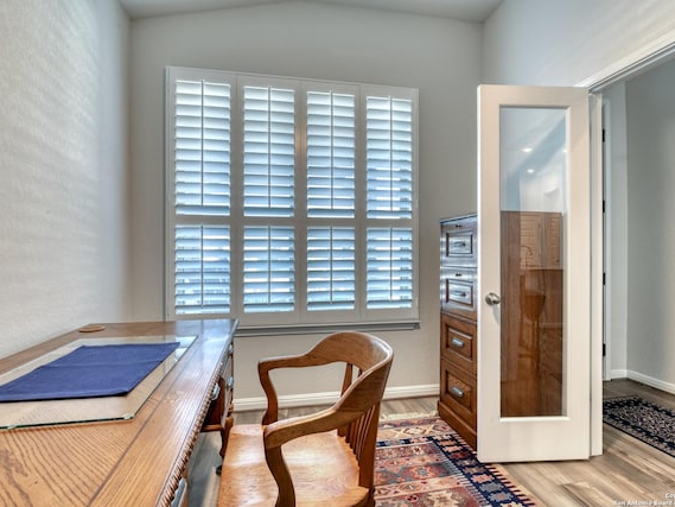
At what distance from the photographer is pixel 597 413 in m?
2.05

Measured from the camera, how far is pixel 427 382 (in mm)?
2885

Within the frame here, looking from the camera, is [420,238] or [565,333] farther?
[420,238]

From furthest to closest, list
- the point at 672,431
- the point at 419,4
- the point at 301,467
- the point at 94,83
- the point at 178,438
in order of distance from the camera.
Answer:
the point at 419,4 > the point at 672,431 > the point at 94,83 > the point at 301,467 > the point at 178,438

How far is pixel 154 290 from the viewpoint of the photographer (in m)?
2.45

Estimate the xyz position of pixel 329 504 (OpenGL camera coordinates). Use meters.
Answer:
(-0.02, -0.67, -0.98)

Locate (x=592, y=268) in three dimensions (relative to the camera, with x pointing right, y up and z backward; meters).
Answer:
(1.41, -0.08, -2.03)

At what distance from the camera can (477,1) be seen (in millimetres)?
2736

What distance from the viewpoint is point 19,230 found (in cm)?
132

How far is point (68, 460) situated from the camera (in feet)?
2.04

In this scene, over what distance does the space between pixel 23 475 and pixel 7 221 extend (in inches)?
41.5

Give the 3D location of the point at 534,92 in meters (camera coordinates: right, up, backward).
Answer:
(1.07, 0.88, -1.99)

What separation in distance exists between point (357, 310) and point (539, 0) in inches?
94.8

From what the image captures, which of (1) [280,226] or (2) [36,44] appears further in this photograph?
(1) [280,226]

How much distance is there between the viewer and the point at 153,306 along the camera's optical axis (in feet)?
8.05

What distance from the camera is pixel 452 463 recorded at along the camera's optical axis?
1.98m

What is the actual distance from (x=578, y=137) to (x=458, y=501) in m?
1.93

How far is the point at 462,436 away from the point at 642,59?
7.20ft

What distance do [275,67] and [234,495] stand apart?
101 inches

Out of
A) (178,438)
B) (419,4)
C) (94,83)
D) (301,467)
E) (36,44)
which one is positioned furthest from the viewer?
(419,4)

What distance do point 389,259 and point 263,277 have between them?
934 mm

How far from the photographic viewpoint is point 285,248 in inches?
102

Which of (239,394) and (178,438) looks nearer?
(178,438)
